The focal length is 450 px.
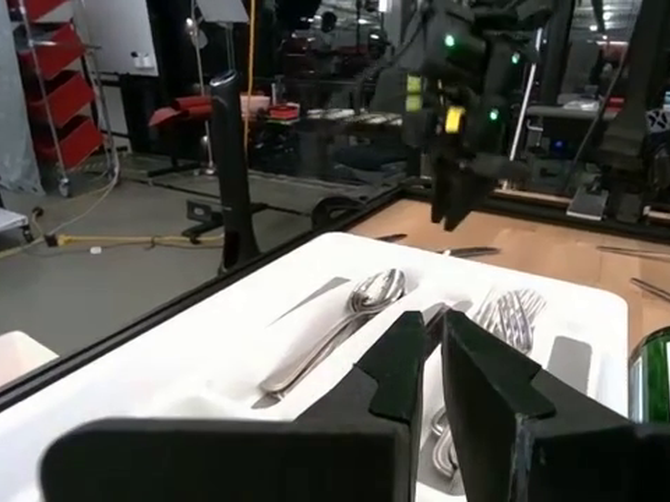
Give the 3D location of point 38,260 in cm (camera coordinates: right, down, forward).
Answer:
(-172.9, 5.5, 281.3)

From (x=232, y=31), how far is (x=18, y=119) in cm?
177.5

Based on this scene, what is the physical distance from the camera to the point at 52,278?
256.0cm

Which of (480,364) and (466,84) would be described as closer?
(480,364)

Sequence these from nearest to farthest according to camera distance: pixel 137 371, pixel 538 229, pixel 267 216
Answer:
pixel 137 371
pixel 538 229
pixel 267 216

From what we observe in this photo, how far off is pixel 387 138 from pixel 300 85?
795mm

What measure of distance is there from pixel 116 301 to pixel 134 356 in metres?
2.19

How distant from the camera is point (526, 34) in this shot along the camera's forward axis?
1.514ft

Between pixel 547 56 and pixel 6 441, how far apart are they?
1.12 m

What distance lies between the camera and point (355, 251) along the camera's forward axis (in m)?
0.50

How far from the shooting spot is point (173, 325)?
1.128 feet

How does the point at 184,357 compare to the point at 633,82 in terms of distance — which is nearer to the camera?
the point at 184,357

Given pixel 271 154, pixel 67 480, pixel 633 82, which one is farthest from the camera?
pixel 271 154

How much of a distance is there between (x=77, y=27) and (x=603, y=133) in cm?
447.7

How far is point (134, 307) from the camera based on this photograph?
7.303ft

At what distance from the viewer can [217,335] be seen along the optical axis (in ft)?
1.23

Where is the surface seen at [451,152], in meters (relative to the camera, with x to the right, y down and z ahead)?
(0.124, -0.104, 0.469)

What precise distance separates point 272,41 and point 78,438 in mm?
4148

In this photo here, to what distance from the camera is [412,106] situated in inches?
18.19

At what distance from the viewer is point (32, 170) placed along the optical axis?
3856 millimetres

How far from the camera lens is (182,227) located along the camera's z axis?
3.31 meters

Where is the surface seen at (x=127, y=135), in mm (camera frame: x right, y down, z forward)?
(-2115, -1183, 4868)

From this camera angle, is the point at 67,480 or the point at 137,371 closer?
the point at 67,480
